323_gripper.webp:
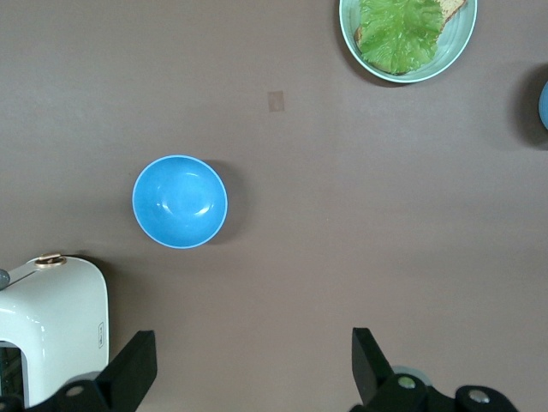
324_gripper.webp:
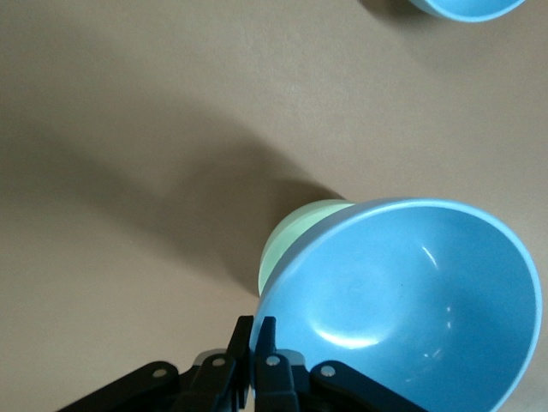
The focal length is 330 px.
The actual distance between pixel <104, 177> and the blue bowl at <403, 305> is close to 24.2 centimeters.
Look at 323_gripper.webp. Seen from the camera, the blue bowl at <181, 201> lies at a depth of 51.8 centimeters.
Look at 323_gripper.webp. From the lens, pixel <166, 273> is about 54.7 centimeters away.
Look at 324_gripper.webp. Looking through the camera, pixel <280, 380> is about 10.4 centimeters away.
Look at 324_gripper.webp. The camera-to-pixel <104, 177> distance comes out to 27.0 centimeters.
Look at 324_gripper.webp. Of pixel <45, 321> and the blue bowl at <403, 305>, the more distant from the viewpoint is pixel <45, 321>.
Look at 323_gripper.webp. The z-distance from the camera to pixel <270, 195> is 52.9 centimeters.
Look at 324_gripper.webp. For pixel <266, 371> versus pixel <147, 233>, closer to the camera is pixel <266, 371>.
